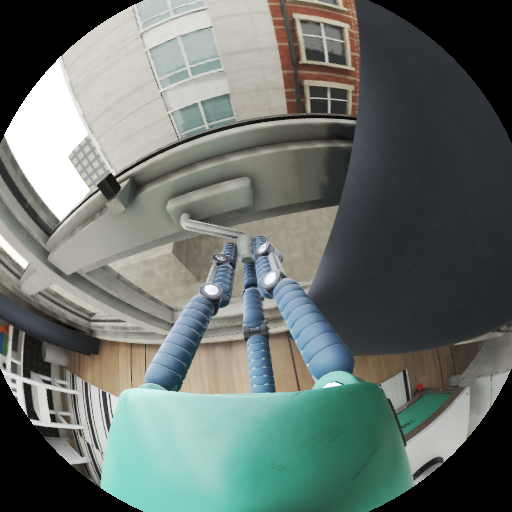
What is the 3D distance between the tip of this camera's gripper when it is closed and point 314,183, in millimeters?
112

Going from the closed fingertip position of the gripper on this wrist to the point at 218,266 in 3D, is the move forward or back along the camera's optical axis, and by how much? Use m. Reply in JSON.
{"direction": "back", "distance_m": 0.038}

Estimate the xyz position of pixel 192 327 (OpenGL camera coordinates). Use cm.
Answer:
(-3.0, -3.4, -7.1)

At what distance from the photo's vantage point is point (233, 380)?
563mm

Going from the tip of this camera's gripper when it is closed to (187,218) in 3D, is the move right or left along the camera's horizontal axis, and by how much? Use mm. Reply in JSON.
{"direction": "left", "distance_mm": 56}

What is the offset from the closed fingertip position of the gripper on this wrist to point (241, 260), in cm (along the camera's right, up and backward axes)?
(-0.5, -0.2, 0.8)

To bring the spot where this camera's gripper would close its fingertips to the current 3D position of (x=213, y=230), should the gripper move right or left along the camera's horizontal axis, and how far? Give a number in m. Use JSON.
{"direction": "left", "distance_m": 0.032}

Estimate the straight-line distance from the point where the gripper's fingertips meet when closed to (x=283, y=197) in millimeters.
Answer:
81

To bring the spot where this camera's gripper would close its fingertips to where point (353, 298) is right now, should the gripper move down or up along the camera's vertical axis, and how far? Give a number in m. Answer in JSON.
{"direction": "down", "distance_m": 0.034}

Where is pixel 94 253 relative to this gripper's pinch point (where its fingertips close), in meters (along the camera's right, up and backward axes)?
(-0.262, 0.007, -0.023)

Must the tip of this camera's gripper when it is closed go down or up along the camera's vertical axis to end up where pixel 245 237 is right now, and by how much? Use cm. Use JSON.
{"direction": "up", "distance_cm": 2.1}

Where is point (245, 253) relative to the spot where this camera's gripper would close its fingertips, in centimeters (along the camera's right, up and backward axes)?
(-0.1, 0.5, 1.2)

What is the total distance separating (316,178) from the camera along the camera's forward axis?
0.163m

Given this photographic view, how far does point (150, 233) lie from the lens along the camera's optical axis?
0.620 feet

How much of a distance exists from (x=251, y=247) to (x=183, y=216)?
0.238 feet

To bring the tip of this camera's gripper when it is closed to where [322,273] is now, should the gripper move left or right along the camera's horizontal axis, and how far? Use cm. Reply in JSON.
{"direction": "right", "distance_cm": 6.7}

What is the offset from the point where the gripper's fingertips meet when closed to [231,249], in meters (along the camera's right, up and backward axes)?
(-0.014, 0.008, 0.011)

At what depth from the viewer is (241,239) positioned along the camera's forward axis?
0.165 m
